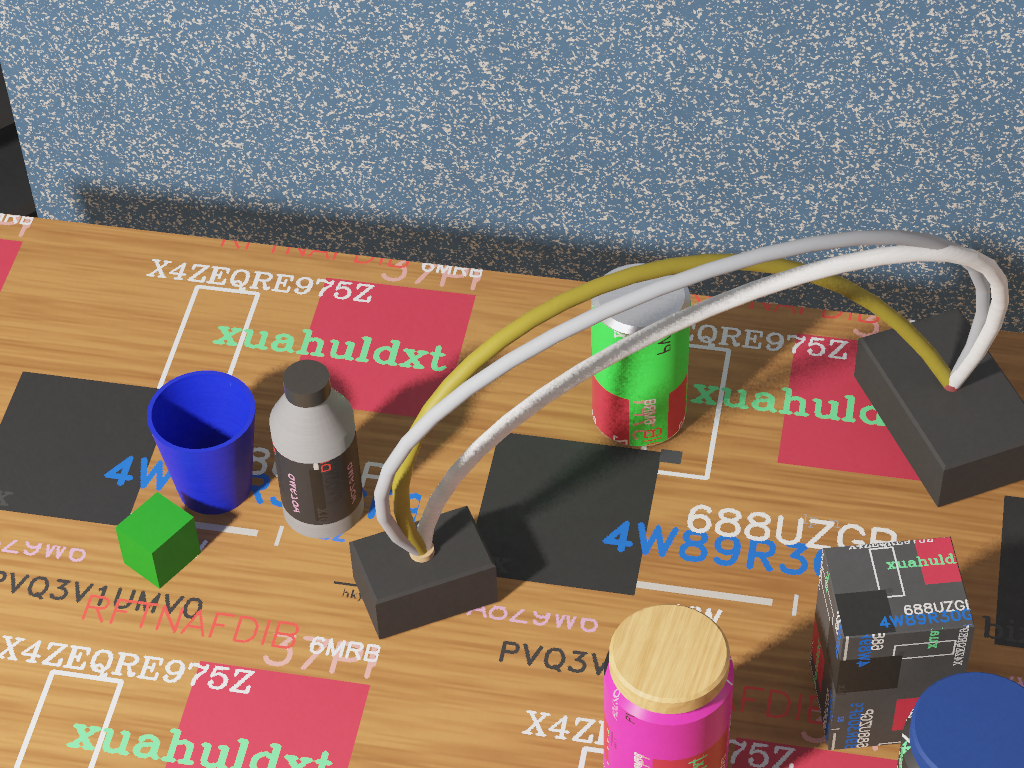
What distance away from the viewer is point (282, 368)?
1.738 meters

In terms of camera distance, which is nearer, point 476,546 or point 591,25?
point 476,546

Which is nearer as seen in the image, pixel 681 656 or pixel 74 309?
pixel 681 656

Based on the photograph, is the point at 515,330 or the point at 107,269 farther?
the point at 107,269

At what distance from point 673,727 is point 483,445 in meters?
0.231

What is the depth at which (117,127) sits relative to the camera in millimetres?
2144

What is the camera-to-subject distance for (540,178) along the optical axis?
209.3 cm

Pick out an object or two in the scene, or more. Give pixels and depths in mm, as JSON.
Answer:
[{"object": "block", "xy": [158, 540], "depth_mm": 1588}, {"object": "bottle", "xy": [316, 453], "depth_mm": 1568}]

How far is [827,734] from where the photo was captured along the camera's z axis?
1.510m

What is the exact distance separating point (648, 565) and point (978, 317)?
272mm

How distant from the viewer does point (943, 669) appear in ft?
4.778

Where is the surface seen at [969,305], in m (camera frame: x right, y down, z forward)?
(0.399, -0.069, 2.112)

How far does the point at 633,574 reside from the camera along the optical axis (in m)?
1.608

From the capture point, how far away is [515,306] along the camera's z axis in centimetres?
177.2

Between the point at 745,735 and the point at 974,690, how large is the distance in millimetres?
175

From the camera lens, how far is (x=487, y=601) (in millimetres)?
1589

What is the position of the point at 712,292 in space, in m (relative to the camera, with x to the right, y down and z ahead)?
(0.179, -0.082, 2.160)

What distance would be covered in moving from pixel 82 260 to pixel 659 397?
0.468 m
